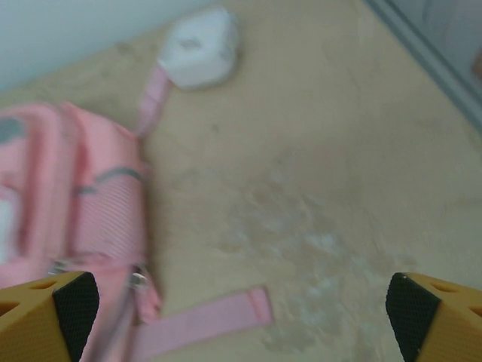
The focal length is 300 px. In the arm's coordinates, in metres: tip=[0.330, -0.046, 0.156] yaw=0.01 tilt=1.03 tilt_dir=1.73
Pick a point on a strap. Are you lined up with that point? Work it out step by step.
Strap: pixel (246, 309)
Where the gripper would land if it went straight down: (291, 327)
Error right in the picture ≈ -0.034 m
Error up in the picture ≈ 0.013 m
Picture right, in the arm's axes = (cos(yaw), sin(yaw)) = (cos(0.01), sin(0.01)) = (1.000, 0.010)
Picture up, in the arm's axes = (-sin(yaw), cos(yaw)) = (-0.010, 1.000)
Move = error right · picture right + error up · picture up = -0.034 · (1.000, 0.010) + 0.013 · (-0.010, 1.000) = (-0.034, 0.013) m
Goal = tip + move = (0.330, -0.046) + (-0.034, 0.013) = (0.296, -0.033) m
Distance to move = √((-0.034)² + 0.013²) = 0.036 m
Lined up (within 0.02 m)? 0.036 ≥ 0.02, so no
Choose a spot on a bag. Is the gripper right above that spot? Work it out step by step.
Bag: pixel (72, 169)
Where the gripper would land if it went straight down: (291, 327)
Error right in the picture ≈ -0.194 m
Error up in the picture ≈ 0.137 m
Picture right, in the arm's axes = (cos(yaw), sin(yaw)) = (cos(0.01), sin(0.01)) = (1.000, 0.010)
Picture up, in the arm's axes = (-sin(yaw), cos(yaw)) = (-0.010, 1.000)
Move = error right · picture right + error up · picture up = -0.194 · (1.000, 0.010) + 0.137 · (-0.010, 1.000) = (-0.195, 0.135) m
Goal = tip + move = (0.330, -0.046) + (-0.195, 0.135) = (0.135, 0.089) m
Distance to move = √((-0.195)² + 0.135²) = 0.237 m
Lined up (within 0.02 m)? 0.237 ≥ 0.02, so no
